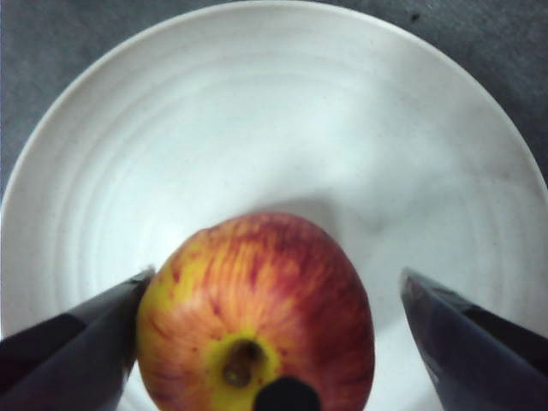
If the gripper moves 6 centimeters in the direction it points, is it still short of the plate near (256, 104), or not?
No
What distance lies between the apple near (256, 309) and the tips of the gripper? Reply in plain English.
Straight-line range from the fingertips to the apple near (256, 309): 4.2 centimeters.
Gripper pointing at the plate near (256, 104) with under 4 centimeters of offset from its axis?
No
